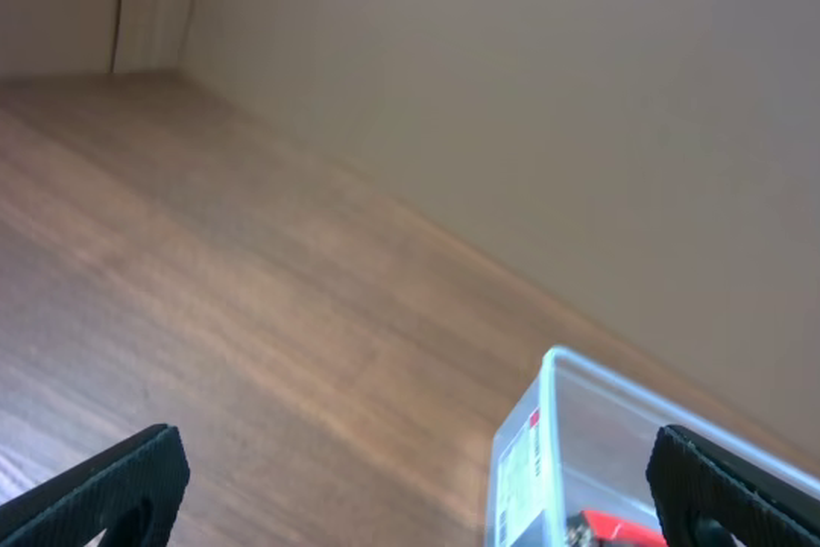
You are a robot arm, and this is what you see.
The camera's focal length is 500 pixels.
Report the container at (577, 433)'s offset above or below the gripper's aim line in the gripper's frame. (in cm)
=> Shift 22.1 centimeters down.
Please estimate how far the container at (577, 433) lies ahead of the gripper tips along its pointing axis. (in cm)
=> That'd be 23.3 centimeters.
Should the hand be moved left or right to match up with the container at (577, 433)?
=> Right, that's it.
